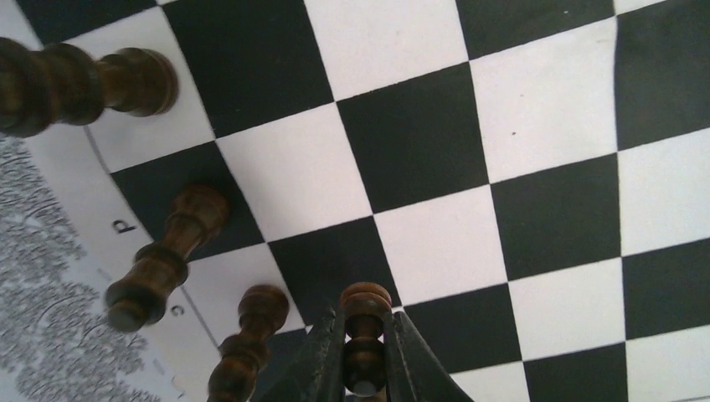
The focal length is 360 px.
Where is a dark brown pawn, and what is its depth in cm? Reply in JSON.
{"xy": [136, 295], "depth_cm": 7.6}
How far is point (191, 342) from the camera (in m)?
0.139
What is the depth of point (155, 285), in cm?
7.9
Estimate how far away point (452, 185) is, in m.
0.111
